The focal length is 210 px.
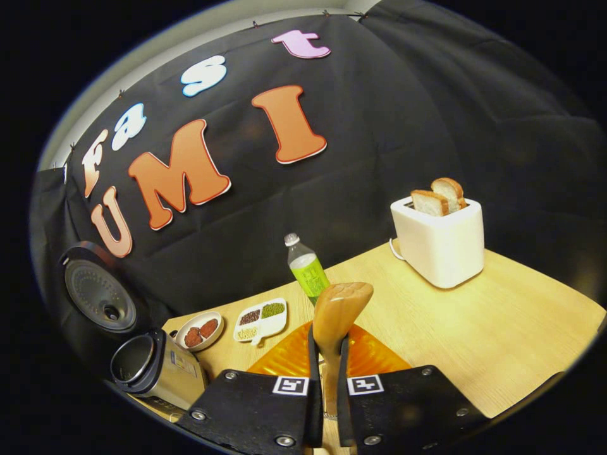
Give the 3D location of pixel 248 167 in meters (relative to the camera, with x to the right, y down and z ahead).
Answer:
(-0.169, -0.204, 0.566)

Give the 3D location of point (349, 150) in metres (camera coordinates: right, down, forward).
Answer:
(0.135, -0.271, 0.565)

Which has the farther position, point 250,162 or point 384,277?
point 250,162

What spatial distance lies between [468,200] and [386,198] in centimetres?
33.9

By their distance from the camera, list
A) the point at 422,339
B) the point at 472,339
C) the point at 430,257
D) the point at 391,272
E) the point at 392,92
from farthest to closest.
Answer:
the point at 392,92, the point at 391,272, the point at 430,257, the point at 422,339, the point at 472,339

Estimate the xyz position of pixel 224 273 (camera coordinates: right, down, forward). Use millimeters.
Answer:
(-279, 181, 652)

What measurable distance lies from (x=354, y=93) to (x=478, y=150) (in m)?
0.477

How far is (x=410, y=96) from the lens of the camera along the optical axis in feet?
1.666

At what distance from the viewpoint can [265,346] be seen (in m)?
0.365

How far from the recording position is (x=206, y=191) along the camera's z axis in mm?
572

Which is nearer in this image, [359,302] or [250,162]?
[359,302]

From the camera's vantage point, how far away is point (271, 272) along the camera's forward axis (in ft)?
2.151

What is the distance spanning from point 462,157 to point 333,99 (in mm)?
507

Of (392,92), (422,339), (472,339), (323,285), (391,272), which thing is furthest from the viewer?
(392,92)

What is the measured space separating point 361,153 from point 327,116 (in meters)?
0.174

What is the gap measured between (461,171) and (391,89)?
44.0cm

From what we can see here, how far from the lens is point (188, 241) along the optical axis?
0.615 metres

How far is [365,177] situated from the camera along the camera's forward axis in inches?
23.08

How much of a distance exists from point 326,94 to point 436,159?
45.8cm

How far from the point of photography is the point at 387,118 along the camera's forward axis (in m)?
0.535

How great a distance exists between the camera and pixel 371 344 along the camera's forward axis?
9.5cm

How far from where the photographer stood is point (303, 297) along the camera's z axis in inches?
20.20

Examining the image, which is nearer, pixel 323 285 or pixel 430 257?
pixel 430 257
